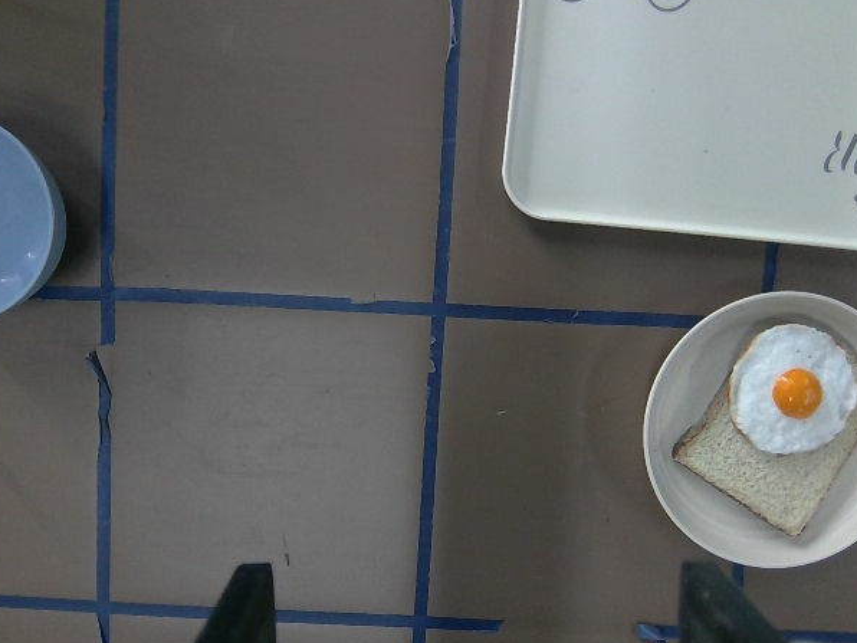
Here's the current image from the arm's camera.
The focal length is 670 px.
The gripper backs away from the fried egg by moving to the left.
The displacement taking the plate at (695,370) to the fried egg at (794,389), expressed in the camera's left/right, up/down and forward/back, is 5.9 centimetres right, 1.2 centimetres down and 2.5 centimetres back.
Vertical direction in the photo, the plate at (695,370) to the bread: down.
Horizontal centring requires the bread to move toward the left.
